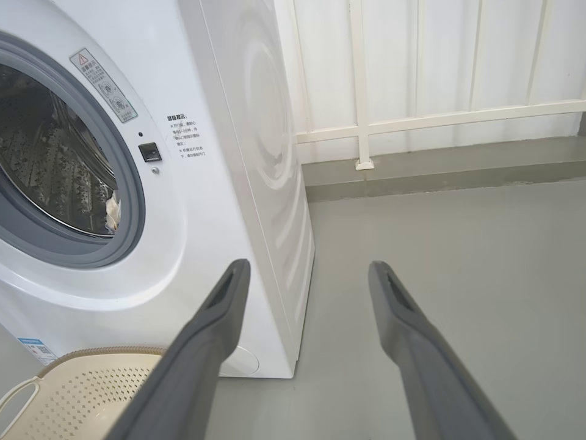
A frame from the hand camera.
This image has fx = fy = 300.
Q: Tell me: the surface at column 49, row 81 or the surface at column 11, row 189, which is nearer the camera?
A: The surface at column 49, row 81 is closer to the camera.
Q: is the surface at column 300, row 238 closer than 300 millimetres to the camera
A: no
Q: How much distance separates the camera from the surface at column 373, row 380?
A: It's about 514 millimetres away.
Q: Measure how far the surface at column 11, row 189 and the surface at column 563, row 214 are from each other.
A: Somewhere around 1277 millimetres.
